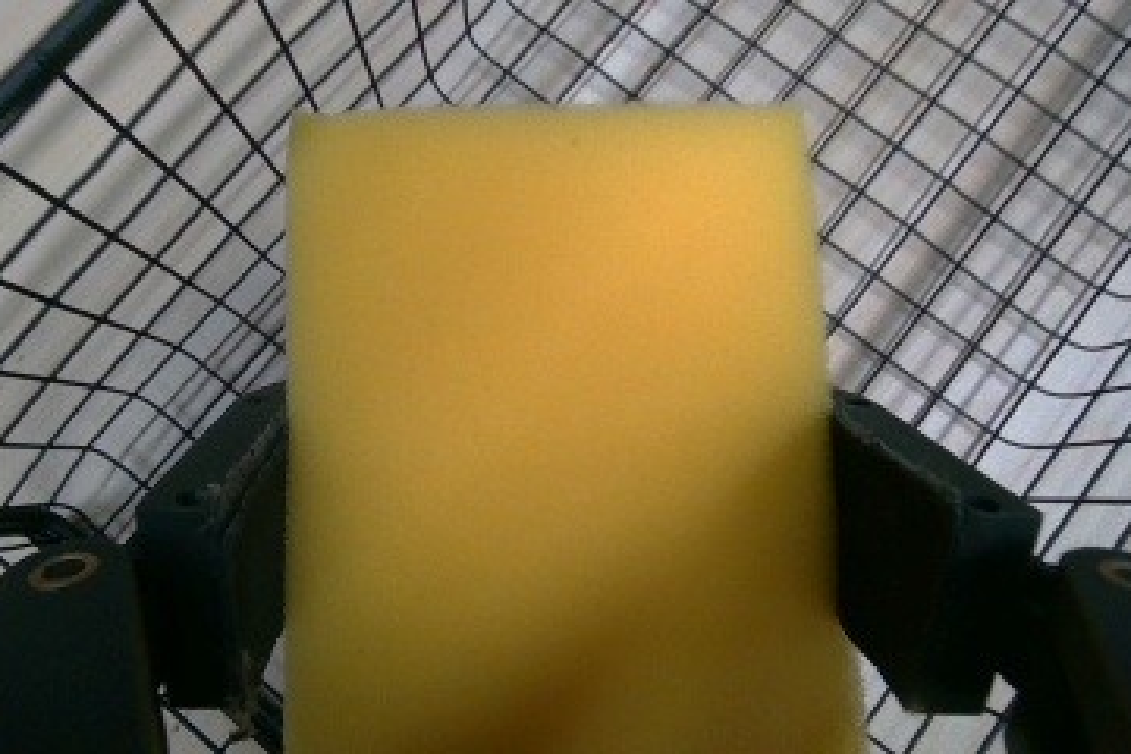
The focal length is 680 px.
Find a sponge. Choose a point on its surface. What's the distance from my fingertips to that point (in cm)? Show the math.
Where the fingertips would meet: at (545, 422), depth ≈ 11.4 cm
Sponge: at (554, 391), depth ≈ 7.9 cm
Forward = object depth - fingertip depth = 7.9 - 11.4 = -3.5 cm
Right of the fingertips ≈ -0.2 cm
Down from the fingertips ≈ -0.6 cm
Total distance = sqrt(forward^2 + right^2 + down^2) = sqrt((-3.5)^2 + (-0.2)^2 + (-0.6)^2) = 3.6 cm
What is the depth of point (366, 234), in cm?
8.0
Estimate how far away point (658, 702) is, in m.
0.077
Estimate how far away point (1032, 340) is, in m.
0.143
